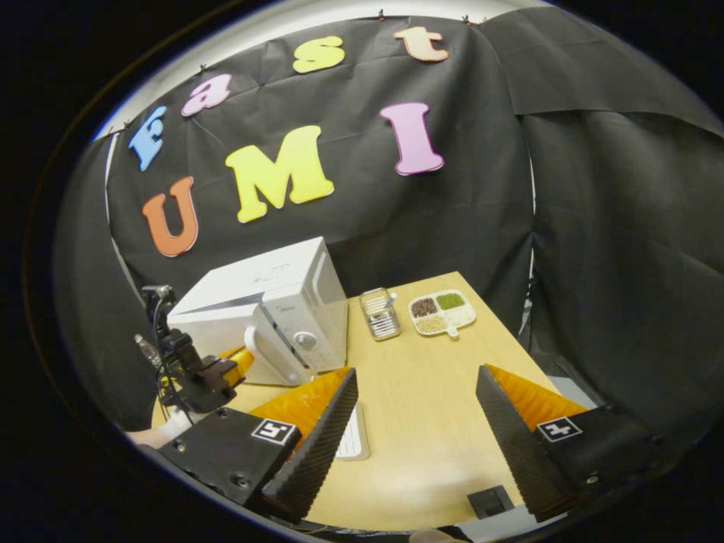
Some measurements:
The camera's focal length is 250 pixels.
Which sits in front relative to the camera, the microwave oven seen at <270, 309> or the small metal basket seen at <379, 313>?
A) the small metal basket B) the microwave oven
Answer:
B
Where along the depth axis is the bench seen at <421, 391>, counting from the camera?
A) 38.6cm B) 24.2cm C) 15.2cm
Answer:
A
Please determine whether the point at <279, 272> is closer to the camera than the divided food tray seen at <442, 311>.
A) Yes B) No
Answer:
A
How far off is the point at <527, 169> from whoever took this picture?
A) 67.2cm B) 125.9cm
Answer:
A
Please tell me the depth of the point at <400, 364> as seen from the camera.
A) 22.0cm B) 101.2cm C) 10.3cm D) 47.2cm
Answer:
D
Does the point at <585, 148> lie beyond 20cm of the camera?
A) Yes B) No
Answer:
A
Between the divided food tray seen at <442, 311> and the bench seen at <421, 391>, what's the distance?
A) 25.5cm B) 52.9cm C) 12.3cm D) 5.9cm
Answer:
A
please estimate depth for the point at <273, 326>
A) 42.0cm B) 19.3cm C) 91.6cm
Answer:
A
